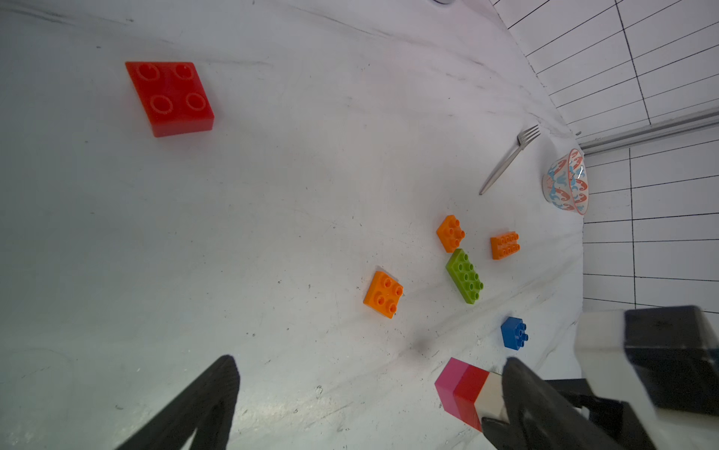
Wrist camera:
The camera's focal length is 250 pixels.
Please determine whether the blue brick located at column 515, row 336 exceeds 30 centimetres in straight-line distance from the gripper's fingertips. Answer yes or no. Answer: yes
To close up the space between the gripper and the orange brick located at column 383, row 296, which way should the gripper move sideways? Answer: right
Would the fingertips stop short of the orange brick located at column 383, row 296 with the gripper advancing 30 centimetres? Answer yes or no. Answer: no
